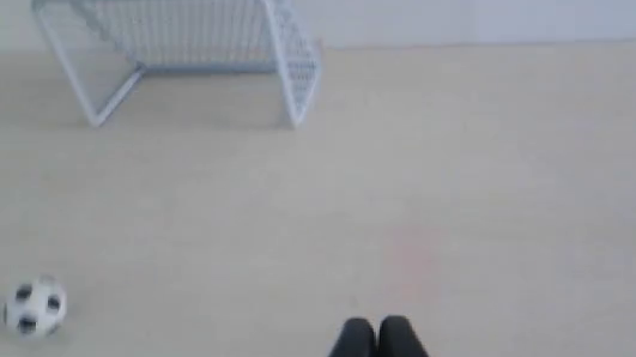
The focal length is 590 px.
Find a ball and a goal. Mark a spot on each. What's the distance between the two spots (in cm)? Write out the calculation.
Ball: at (36, 309), depth: about 39.5 cm
Goal: at (180, 41), depth: about 61.0 cm
Offset across the image: about 23.8 cm
Depth offset = 61.0 - 39.5 = 21.5 cm
Straight-line distance = sqrt(offset across the image^2 + depth offset^2) = sqrt(23.8^2 + 21.5^2) = 32.1 cm
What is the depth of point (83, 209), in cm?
49.0
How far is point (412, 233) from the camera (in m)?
0.42
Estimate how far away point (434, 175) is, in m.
0.47
